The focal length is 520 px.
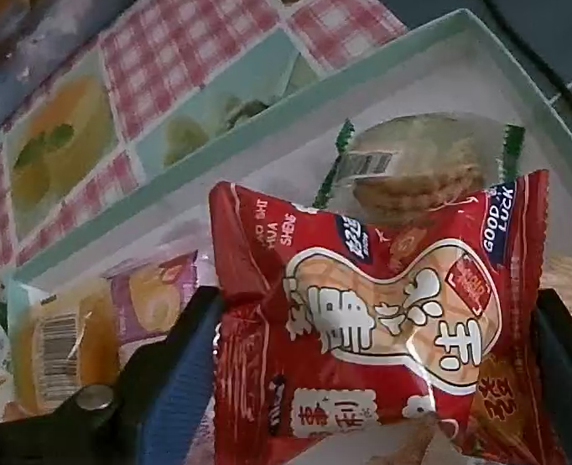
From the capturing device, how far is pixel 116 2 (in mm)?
361

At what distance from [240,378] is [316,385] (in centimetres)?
1.9

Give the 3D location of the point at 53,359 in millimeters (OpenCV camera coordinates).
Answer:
(-109, 61, 218)

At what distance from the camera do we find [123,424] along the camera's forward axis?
7.7 centimetres

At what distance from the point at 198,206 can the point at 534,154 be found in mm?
163

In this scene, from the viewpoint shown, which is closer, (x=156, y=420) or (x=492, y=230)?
(x=156, y=420)

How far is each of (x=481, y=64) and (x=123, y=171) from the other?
0.212 meters

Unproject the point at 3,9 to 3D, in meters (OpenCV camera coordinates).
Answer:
(-0.231, -0.162, 0.336)

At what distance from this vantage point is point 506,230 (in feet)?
0.363

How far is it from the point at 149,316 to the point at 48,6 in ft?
0.916

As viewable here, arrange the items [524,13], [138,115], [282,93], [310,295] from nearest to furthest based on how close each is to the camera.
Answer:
[310,295] → [524,13] → [282,93] → [138,115]

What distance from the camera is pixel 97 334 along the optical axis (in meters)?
0.228

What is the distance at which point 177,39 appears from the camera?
323 mm

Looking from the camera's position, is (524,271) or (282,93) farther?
(282,93)

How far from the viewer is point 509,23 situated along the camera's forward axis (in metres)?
0.218

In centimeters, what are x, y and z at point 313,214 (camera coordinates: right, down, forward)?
(0.6, -0.4, 11.5)

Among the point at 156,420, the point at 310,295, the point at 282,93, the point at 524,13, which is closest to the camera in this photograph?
the point at 156,420

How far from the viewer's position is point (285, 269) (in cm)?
10.6

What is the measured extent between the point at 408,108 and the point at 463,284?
0.463 ft

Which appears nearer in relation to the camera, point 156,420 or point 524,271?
point 156,420

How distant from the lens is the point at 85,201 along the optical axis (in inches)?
12.30

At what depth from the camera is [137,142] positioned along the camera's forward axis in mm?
304

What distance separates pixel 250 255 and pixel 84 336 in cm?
15.0
